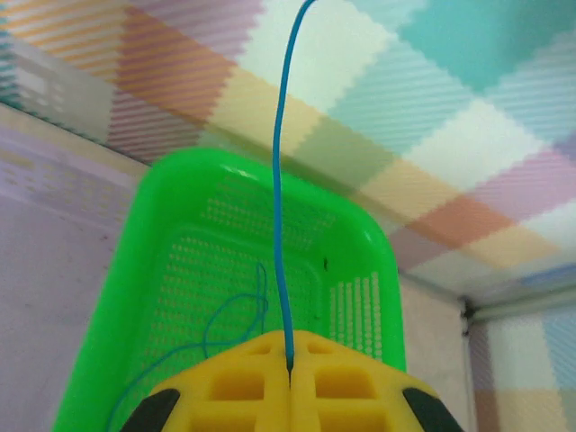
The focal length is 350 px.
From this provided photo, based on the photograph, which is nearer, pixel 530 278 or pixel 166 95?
pixel 166 95

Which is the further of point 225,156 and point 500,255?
point 500,255

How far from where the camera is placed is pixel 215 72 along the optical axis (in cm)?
29.5

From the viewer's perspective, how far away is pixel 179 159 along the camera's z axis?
0.300 m

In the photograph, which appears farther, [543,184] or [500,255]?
[500,255]

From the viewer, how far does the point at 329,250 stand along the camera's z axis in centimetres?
41.4

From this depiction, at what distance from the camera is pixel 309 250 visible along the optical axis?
422mm

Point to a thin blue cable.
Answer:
[277, 180]

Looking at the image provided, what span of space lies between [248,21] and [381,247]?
248 mm

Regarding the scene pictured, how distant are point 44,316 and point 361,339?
28.9cm

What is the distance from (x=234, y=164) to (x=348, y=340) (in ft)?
0.715

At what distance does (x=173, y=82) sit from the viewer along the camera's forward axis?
311 mm

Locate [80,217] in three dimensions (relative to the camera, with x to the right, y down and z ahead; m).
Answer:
(-0.190, 0.000, 0.328)

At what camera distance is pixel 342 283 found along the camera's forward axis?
0.411 m

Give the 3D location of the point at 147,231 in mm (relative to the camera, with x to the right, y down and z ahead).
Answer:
(-103, 11, 266)

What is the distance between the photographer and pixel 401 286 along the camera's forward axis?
511 mm

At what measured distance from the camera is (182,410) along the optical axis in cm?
5.8

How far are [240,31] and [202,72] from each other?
0.054m
